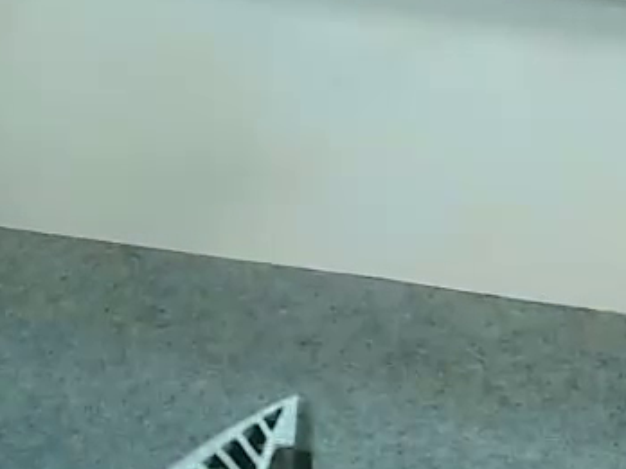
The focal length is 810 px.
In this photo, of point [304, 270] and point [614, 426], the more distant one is point [304, 270].
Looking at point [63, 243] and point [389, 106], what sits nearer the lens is point [389, 106].
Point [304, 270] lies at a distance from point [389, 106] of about 0.16 meters.
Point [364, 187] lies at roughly 0.50 meters from the camera.
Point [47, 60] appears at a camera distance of 0.49 meters.
